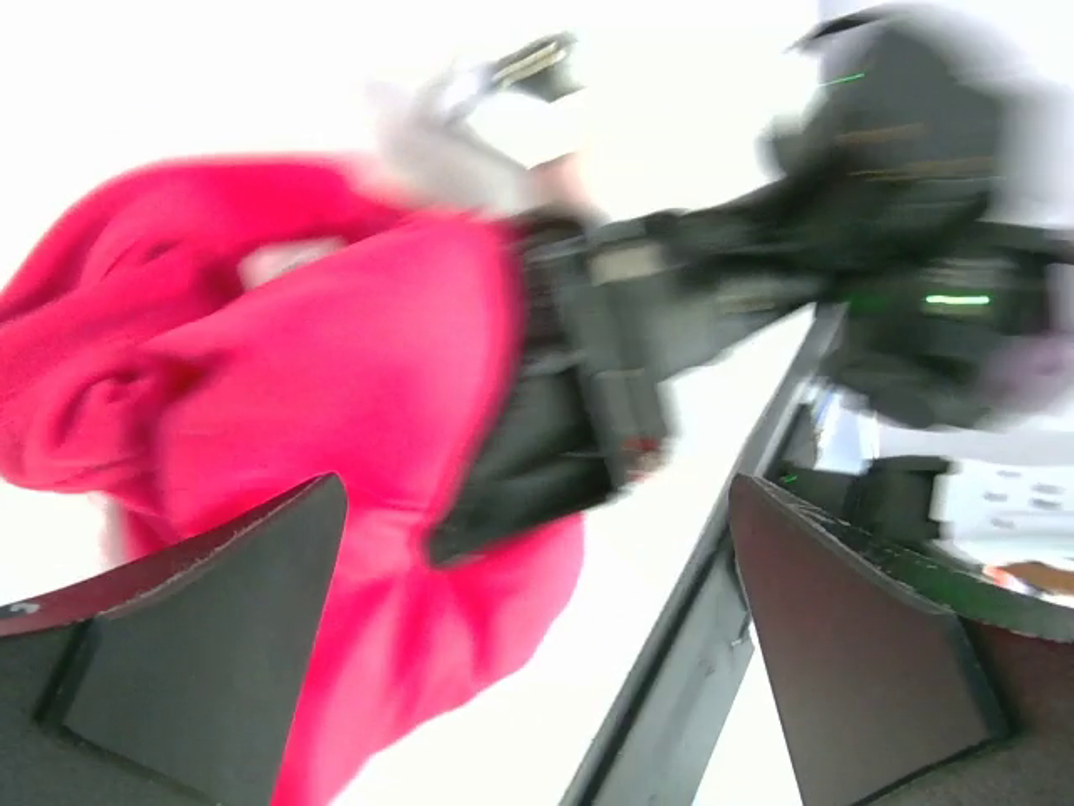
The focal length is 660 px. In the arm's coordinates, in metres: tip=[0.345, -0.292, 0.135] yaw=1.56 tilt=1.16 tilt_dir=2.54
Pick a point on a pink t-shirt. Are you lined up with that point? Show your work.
Pink t-shirt: pixel (304, 387)
Going straight down, the gripper lands at: (356, 469)
Offset right in the image ≈ -0.017 m
Offset up in the image ≈ 0.024 m
Image right, in the arm's axes = (cos(yaw), sin(yaw)) = (cos(1.56), sin(1.56)) = (0.011, 1.000)
Image up, in the arm's axes = (-sin(yaw), cos(yaw)) = (-1.000, 0.011)
Move = offset right × image right + offset up × image up = -0.017 × (0.011, 1.000) + 0.024 × (-1.000, 0.011) = (-0.024, -0.017) m
Goal = tip + move = (0.345, -0.292) + (-0.024, -0.017) = (0.321, -0.309) m
Length of the move = √((-0.024)² + (-0.017)²) = 0.029 m
Lined up (within 0.02 m)? 0.029 ≥ 0.02, so no
